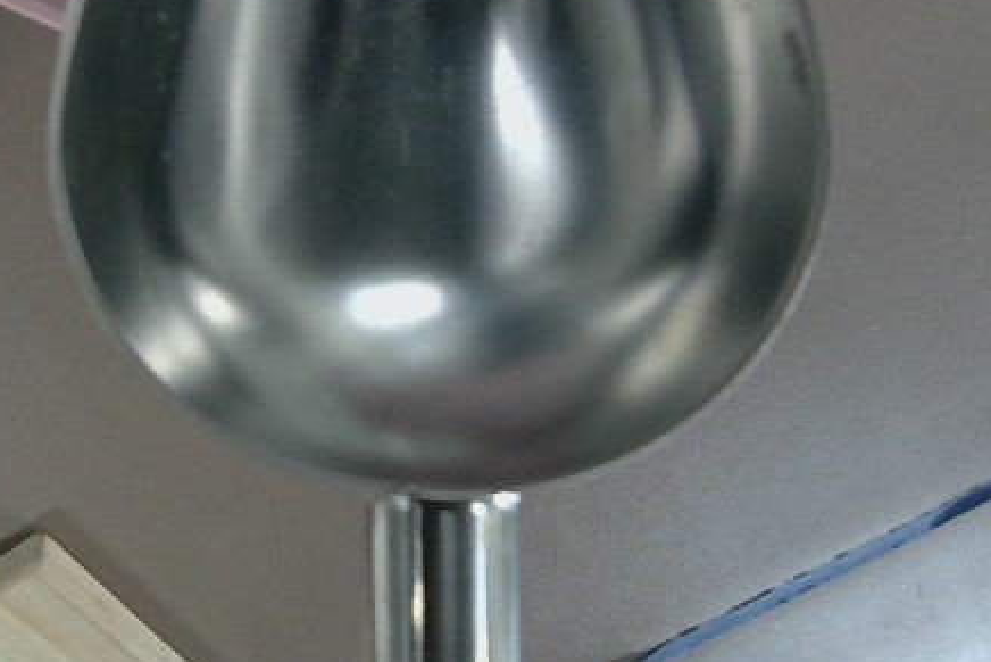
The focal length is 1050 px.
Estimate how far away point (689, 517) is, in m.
0.394
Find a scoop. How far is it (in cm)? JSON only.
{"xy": [437, 119], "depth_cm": 11.1}
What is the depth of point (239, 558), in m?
0.369
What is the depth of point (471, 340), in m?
0.112
